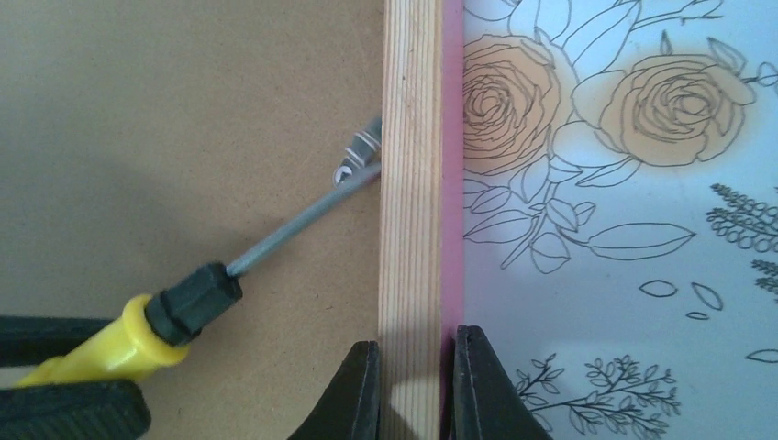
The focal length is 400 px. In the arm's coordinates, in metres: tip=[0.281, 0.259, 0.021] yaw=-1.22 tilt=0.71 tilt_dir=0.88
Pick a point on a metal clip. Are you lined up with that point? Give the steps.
Metal clip: at (363, 150)
Going straight down, the gripper lands at: (398, 363)
Error right in the picture ~ -0.011 m
Error up in the picture ~ 0.055 m
Picture right, in the arm's axes = (cos(yaw), sin(yaw)) = (cos(-1.22), sin(-1.22)) = (0.344, -0.939)
Picture up, in the arm's axes = (-sin(yaw), cos(yaw)) = (0.939, 0.344)
Move = error right * picture right + error up * picture up = -0.011 * (0.344, -0.939) + 0.055 * (0.939, 0.344) = (0.048, 0.029) m
Target = tip + move = (0.281, 0.259) + (0.048, 0.029) = (0.329, 0.288) m
Length of the move = sqrt(0.048**2 + 0.029**2) = 0.056 m
Lined up (within 0.02 m)? 0.056 >= 0.02, so no
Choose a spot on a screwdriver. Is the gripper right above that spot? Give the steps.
Screwdriver: at (138, 344)
Going straight down, the gripper lands at: (398, 363)
Error right in the picture ~ -0.051 m
Error up in the picture ~ 0.005 m
Picture right, in the arm's axes = (cos(yaw), sin(yaw)) = (cos(-1.22), sin(-1.22)) = (0.344, -0.939)
Picture up, in the arm's axes = (-sin(yaw), cos(yaw)) = (0.939, 0.344)
Move = error right * picture right + error up * picture up = -0.051 * (0.344, -0.939) + 0.005 * (0.939, 0.344) = (-0.013, 0.050) m
Target = tip + move = (0.281, 0.259) + (-0.013, 0.050) = (0.268, 0.309) m
Length of the move = sqrt((-0.013)**2 + 0.050**2) = 0.052 m
Lined up (within 0.02 m)? 0.052 >= 0.02, so no
